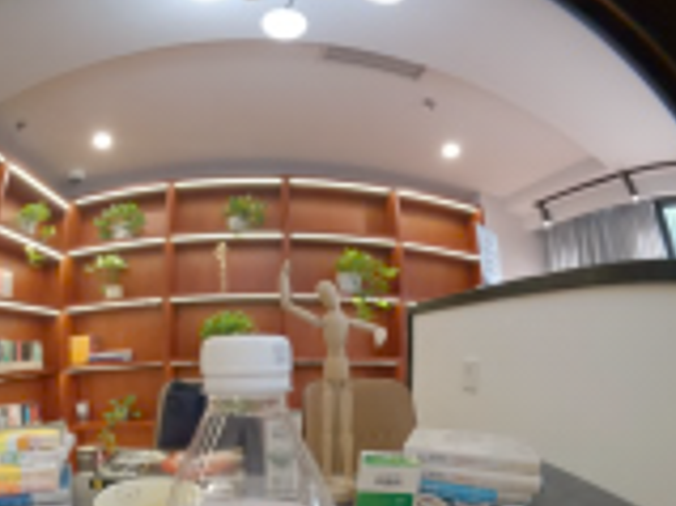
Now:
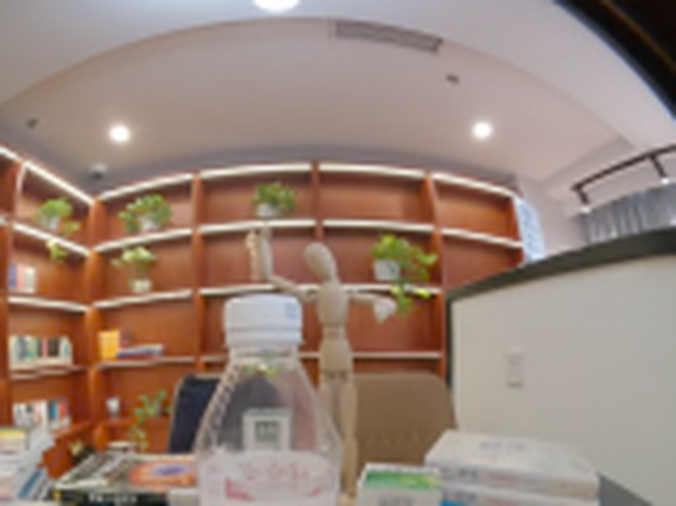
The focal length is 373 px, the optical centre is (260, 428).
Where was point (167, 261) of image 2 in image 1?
[139, 269]
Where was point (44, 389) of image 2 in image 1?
[18, 393]
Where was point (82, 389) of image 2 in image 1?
[53, 393]
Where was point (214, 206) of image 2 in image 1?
[186, 216]
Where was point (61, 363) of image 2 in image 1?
[33, 367]
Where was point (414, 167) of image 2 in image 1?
[381, 184]
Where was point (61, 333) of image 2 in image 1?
[33, 337]
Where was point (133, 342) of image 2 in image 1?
[103, 347]
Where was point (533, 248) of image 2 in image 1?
[492, 271]
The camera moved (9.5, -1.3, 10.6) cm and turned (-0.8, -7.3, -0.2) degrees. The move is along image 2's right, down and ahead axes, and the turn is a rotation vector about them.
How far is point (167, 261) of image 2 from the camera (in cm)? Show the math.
Match in image 1: (139, 269)
Lens distortion: too large to triangulate
Estimated depth: about 235.2 cm
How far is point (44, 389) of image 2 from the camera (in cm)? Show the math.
Match in image 1: (18, 393)
Lens distortion: too large to triangulate
Estimated depth: about 218.6 cm
